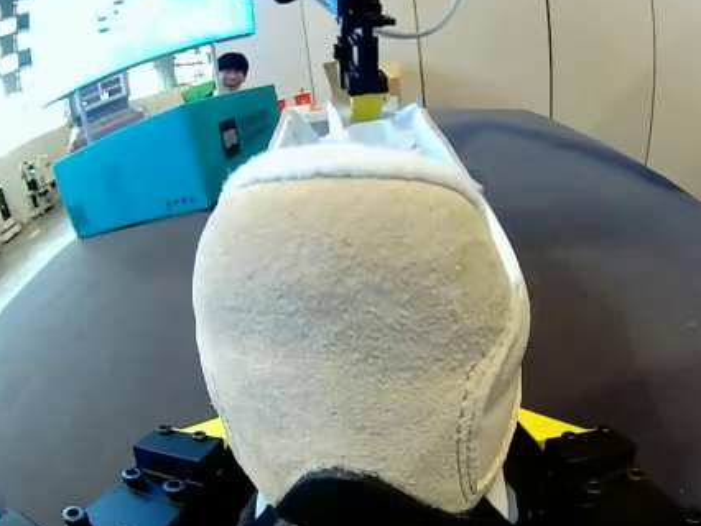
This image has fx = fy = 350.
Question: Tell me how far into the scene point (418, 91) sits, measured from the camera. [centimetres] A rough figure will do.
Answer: About 201cm from the camera.

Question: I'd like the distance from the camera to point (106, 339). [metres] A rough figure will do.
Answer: It's about 0.22m away.

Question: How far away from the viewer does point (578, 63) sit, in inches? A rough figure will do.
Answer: Point (578, 63) sits about 61in away.

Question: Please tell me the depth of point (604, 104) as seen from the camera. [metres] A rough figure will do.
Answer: 1.62m from the camera.

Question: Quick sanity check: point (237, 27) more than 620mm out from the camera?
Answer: yes

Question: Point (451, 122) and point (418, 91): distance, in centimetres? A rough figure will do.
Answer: They're about 152cm apart.

